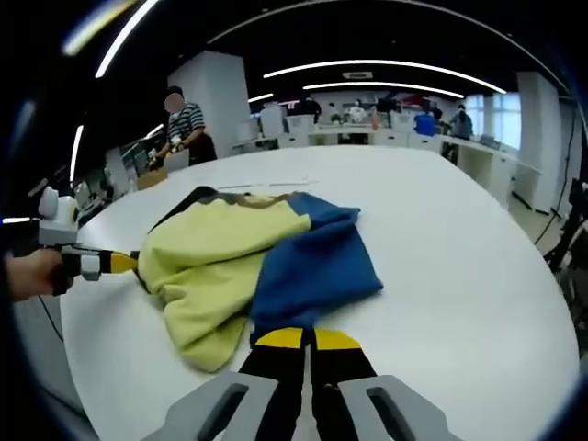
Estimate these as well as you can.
What's the z-distance of the striped shirt at (x=186, y=124) from the camera? Give it in inches.
49.2 in.

What's the z-distance of the garment at (x=266, y=258) from the camera? Give it in inches.
7.0 in.

What's the z-distance of the point at (x=378, y=356) from the camera? Give it in inches.
4.4 in.

What's the z-distance of the point at (x=229, y=84) from the camera? Give it in inches.
90.8 in.

What's the z-distance of the point at (x=290, y=101) from the camera? Give it in inches.
158.9 in.

What's the z-distance of the point at (x=183, y=270) from the camera? Give it in inches.
6.8 in.

How far do you reckon the striped shirt at (x=186, y=124) is from the garment at (x=266, y=258)? Give it in inches.
68.5 in.

Is the point at (x=444, y=183) further away from the camera than the point at (x=302, y=153)? True or false?
False.

